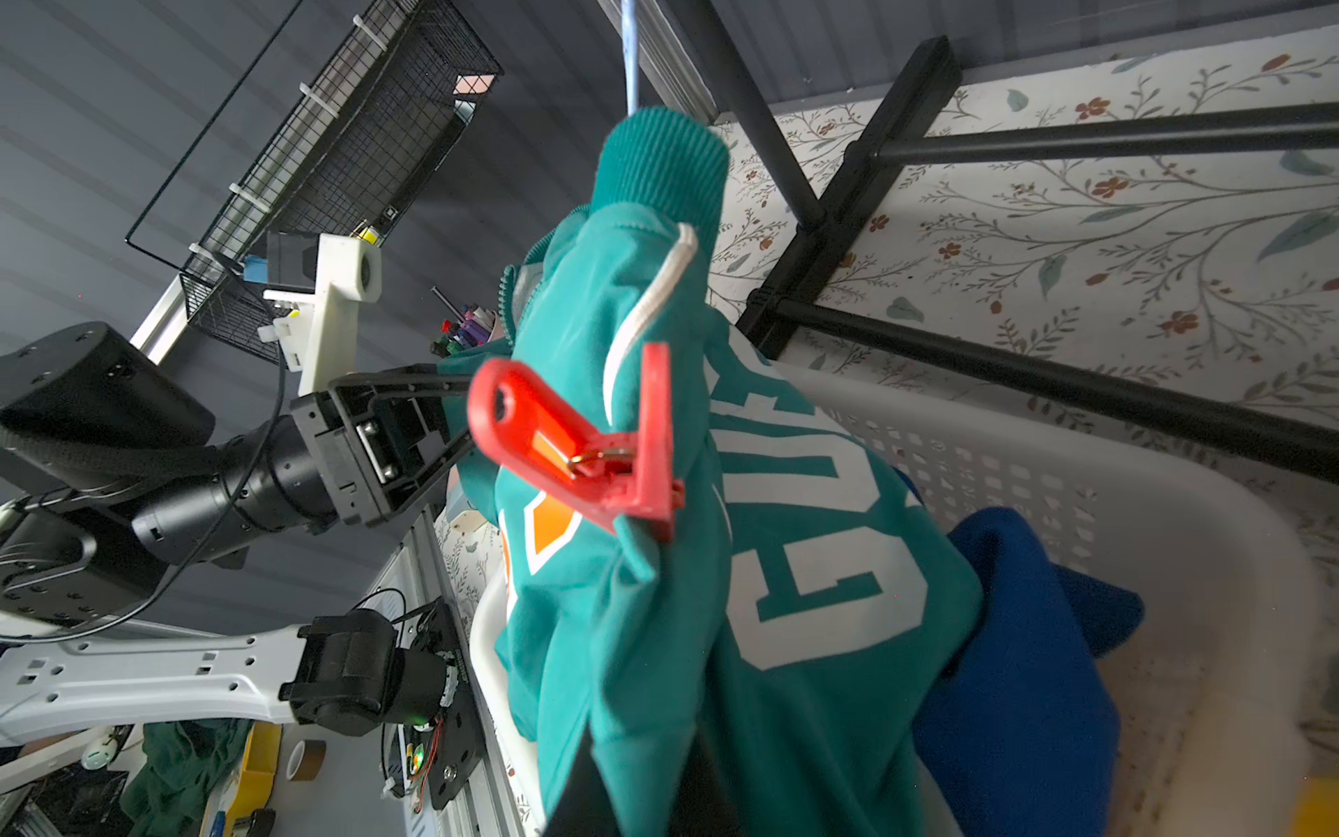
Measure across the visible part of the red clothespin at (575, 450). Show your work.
Real size ~ 2.9 cm
Endpoints: (491, 459), (672, 441)
Apparent size = sqrt((672 - 491)**2 + (459 - 441)**2) = 182 px
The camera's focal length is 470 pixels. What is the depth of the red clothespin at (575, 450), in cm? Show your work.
Depth = focal length * real size / apparent size = 470 * 2.9 / 182 = 7.5 cm
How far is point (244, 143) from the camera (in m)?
0.507
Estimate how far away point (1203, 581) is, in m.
0.148
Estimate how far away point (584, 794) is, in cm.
6.0
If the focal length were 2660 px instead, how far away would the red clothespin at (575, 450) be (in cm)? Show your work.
Depth = focal length * real size / apparent size = 2660 * 2.9 / 182 = 42.4 cm
